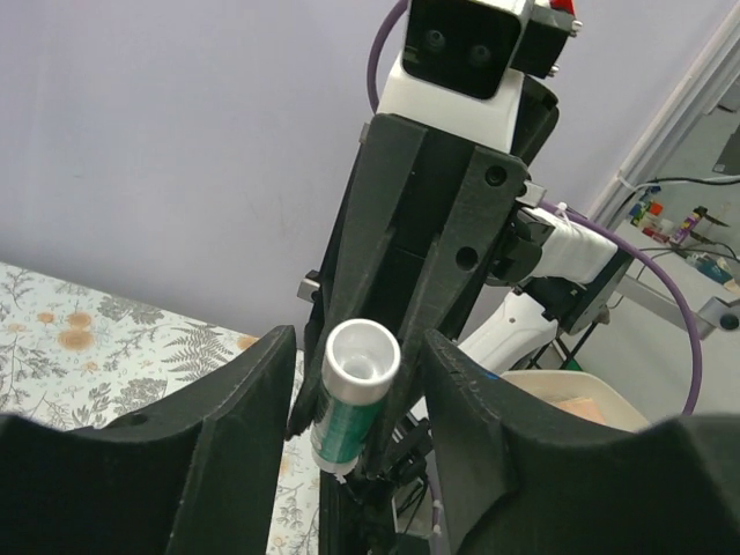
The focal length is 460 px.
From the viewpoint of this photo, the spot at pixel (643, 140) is 653 mm away.
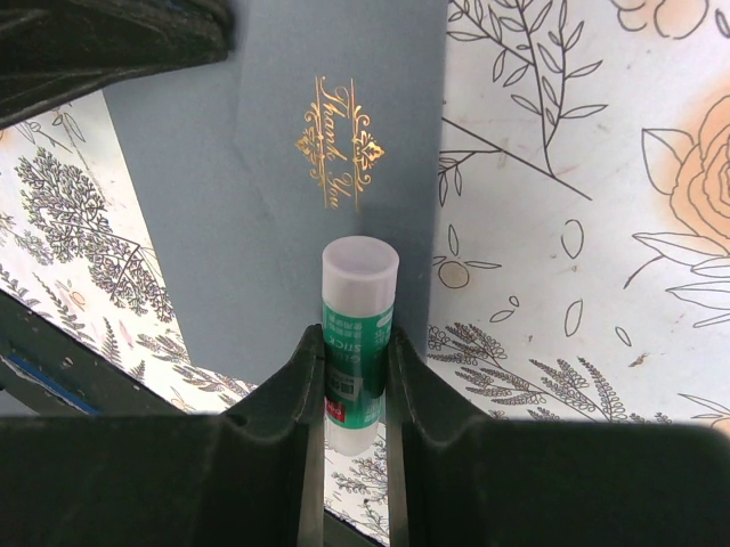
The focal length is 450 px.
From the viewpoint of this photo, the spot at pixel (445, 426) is 73 mm away.
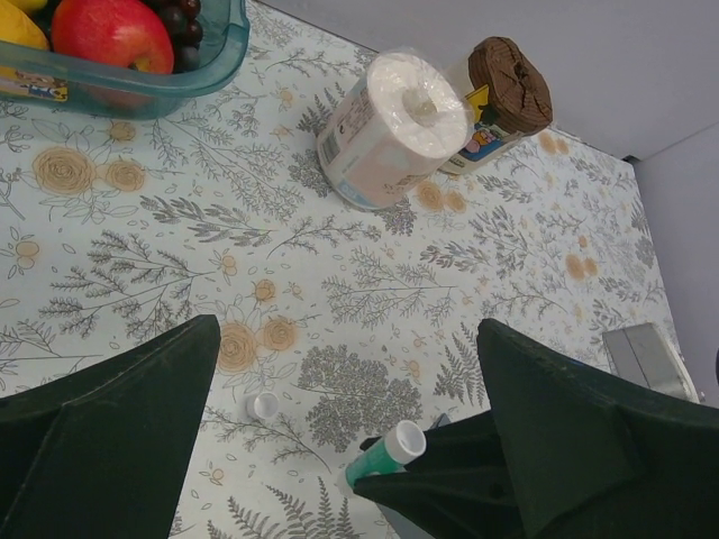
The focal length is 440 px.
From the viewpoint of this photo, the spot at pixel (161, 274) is 338 mm away.
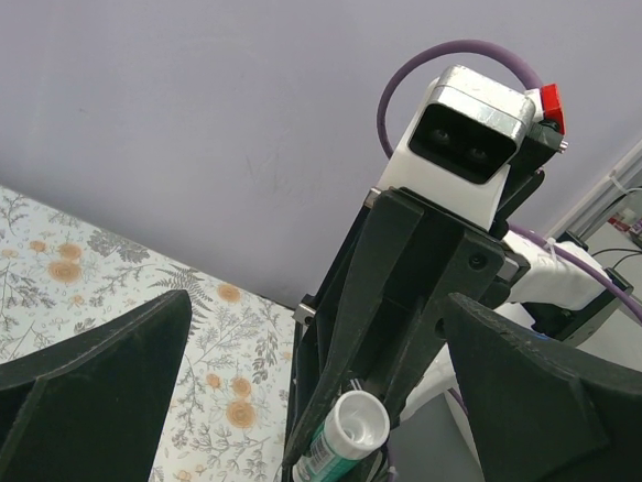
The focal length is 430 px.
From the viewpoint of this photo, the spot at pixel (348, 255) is 213 mm away.
